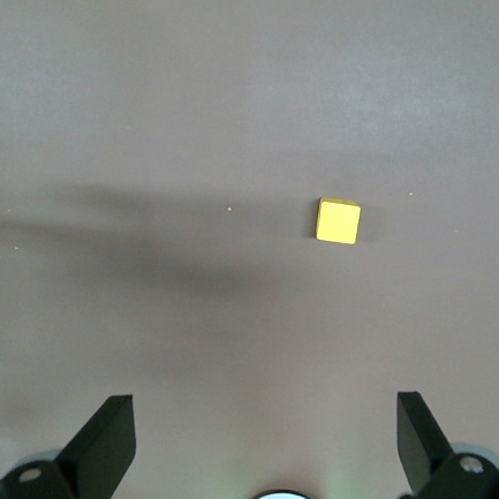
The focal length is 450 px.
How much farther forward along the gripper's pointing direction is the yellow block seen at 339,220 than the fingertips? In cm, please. 41.3 cm
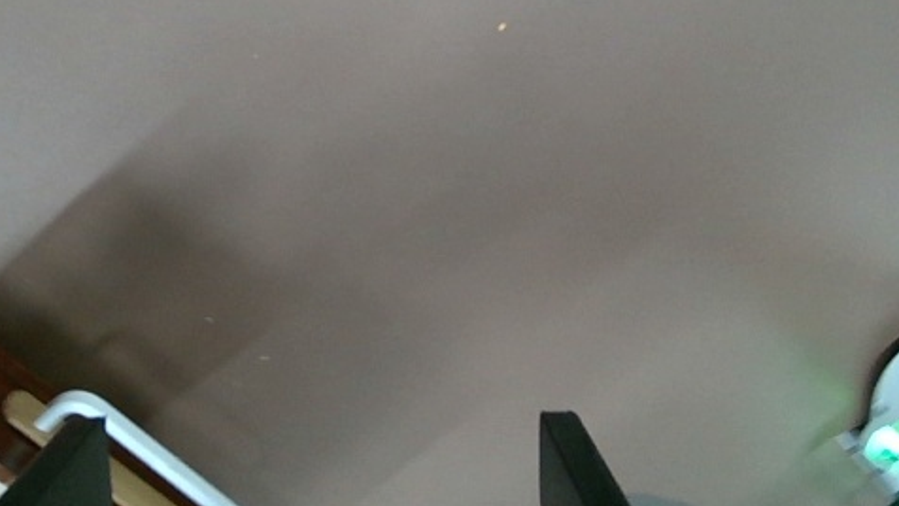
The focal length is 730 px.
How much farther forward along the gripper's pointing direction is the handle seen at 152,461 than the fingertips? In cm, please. 25.4 cm
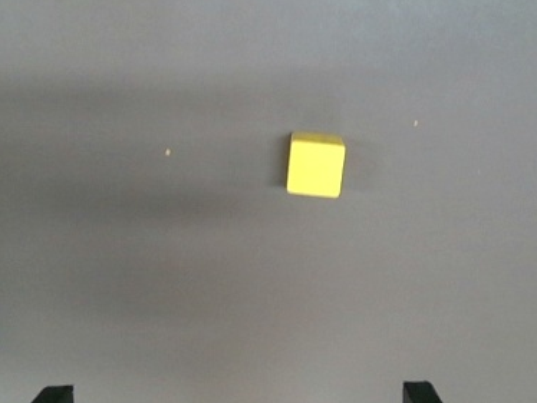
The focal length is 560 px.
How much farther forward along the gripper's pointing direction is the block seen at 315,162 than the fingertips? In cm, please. 35.7 cm
